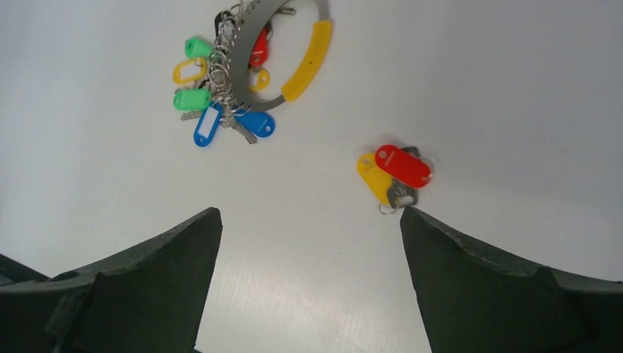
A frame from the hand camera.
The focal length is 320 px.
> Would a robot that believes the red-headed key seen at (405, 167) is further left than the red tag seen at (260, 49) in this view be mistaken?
yes
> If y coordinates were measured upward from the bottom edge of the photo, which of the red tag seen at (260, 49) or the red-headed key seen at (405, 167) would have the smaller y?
the red-headed key
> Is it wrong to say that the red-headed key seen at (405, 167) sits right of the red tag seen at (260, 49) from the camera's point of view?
no
